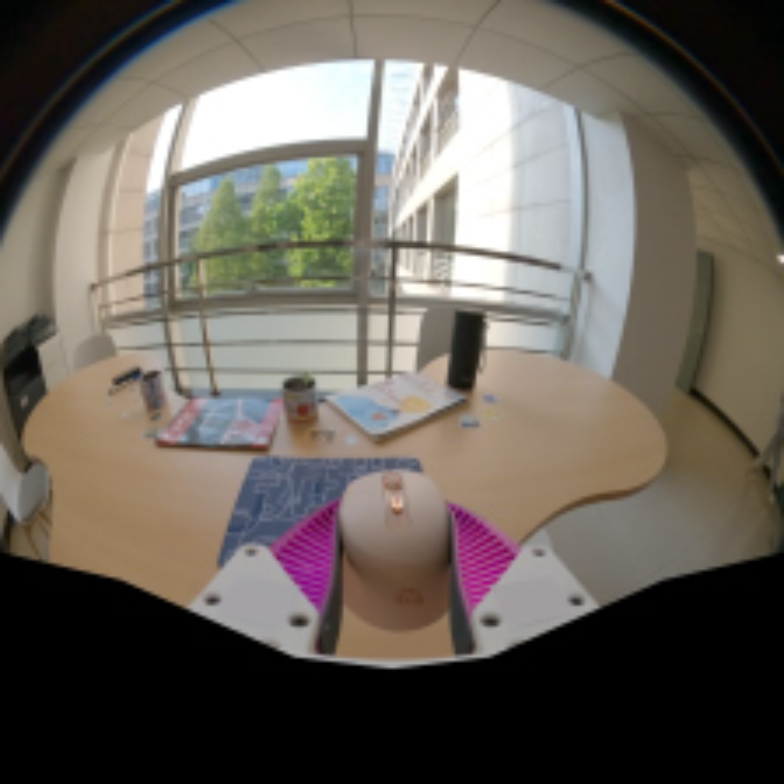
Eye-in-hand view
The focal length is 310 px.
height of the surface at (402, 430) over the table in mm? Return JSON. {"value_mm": 0}
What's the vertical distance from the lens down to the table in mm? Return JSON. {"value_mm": 353}
